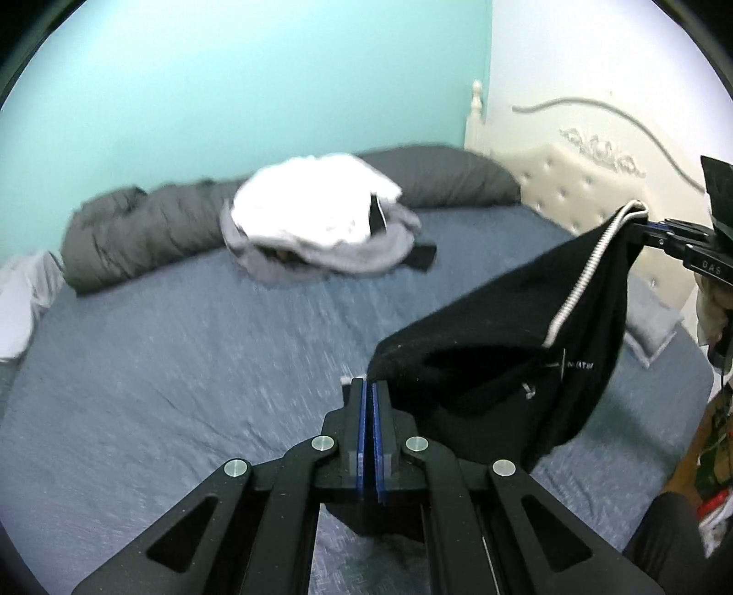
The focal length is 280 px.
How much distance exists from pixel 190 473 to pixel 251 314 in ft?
1.105

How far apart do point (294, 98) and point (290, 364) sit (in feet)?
3.315

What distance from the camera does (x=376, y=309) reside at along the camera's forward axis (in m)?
0.579

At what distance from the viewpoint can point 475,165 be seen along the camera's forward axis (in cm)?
94.7

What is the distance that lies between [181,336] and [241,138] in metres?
0.816

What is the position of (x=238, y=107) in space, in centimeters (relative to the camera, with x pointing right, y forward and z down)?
(-49.1, 77.2, -77.4)

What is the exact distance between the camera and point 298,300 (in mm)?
588

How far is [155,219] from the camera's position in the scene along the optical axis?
594mm

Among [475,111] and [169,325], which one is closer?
[169,325]

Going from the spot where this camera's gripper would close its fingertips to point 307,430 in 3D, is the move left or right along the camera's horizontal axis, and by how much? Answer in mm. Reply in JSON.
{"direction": "left", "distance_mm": 87}

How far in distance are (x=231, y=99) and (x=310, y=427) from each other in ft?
3.666

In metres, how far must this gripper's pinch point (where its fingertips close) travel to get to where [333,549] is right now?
0.281

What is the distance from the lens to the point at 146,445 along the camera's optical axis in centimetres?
30.2

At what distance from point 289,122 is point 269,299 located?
0.792 metres

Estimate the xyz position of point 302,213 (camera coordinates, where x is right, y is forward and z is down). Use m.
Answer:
(-0.168, 0.671, -0.250)

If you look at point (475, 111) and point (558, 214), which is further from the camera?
point (475, 111)

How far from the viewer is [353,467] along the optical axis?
70 millimetres

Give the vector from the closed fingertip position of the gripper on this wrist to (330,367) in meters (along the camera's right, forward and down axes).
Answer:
(-0.063, 0.329, 0.056)

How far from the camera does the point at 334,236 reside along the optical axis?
0.673m

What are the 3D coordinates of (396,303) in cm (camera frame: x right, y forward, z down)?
(5.9, 59.7, -1.9)

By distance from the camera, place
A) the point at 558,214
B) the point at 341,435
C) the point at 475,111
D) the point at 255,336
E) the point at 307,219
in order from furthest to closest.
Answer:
the point at 475,111, the point at 558,214, the point at 307,219, the point at 255,336, the point at 341,435

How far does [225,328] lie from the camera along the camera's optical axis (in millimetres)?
509

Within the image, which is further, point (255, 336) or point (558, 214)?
point (558, 214)

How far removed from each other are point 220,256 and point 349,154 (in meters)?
0.730

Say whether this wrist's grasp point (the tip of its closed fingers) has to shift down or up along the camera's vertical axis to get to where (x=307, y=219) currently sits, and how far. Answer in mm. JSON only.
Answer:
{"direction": "up", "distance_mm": 265}

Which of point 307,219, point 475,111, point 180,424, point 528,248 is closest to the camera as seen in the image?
point 180,424

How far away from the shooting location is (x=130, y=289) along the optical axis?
1.916 feet
